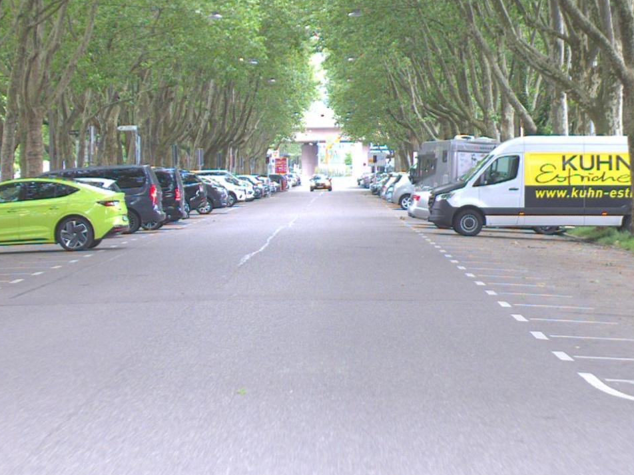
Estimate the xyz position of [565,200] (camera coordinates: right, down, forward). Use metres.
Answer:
(6.32, -0.94, 58.05)

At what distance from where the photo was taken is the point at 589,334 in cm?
2353

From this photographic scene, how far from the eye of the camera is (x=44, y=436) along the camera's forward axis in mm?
13481

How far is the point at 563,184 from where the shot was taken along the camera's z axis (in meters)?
58.1

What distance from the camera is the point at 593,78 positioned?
68.7 meters

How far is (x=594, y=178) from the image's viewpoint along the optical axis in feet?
190

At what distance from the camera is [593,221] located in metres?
58.1

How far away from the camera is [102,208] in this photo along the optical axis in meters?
48.5

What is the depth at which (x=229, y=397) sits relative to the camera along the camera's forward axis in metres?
16.1

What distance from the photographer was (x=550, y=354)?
2086 centimetres
